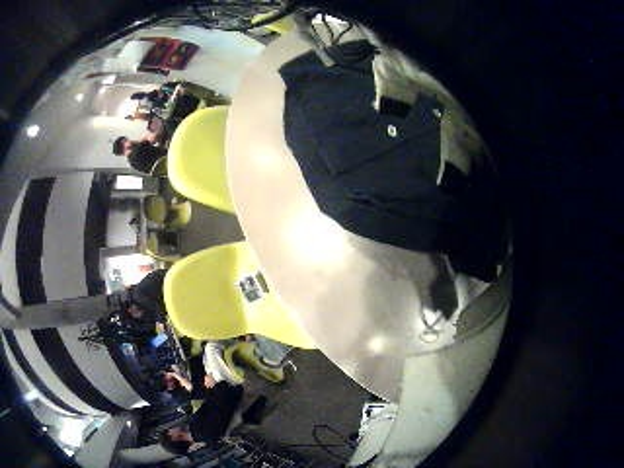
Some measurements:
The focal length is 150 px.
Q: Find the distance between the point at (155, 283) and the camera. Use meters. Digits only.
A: 1.356
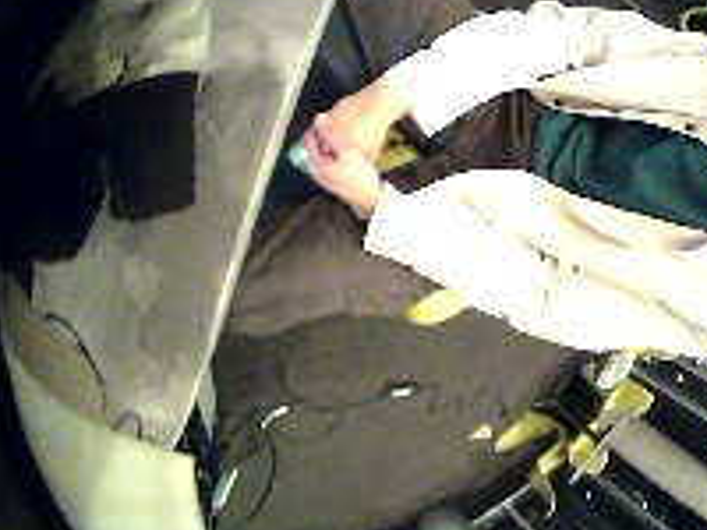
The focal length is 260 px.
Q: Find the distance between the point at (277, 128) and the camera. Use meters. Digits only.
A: 0.147
